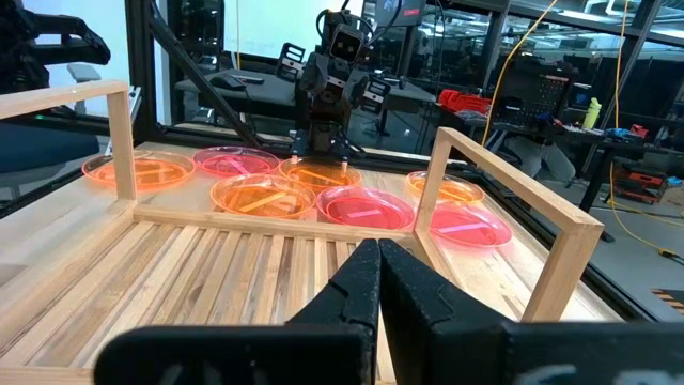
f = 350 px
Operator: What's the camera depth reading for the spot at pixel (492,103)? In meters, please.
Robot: 2.37
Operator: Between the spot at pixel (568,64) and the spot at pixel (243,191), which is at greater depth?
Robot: spot at pixel (568,64)
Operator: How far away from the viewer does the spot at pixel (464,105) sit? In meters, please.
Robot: 2.76
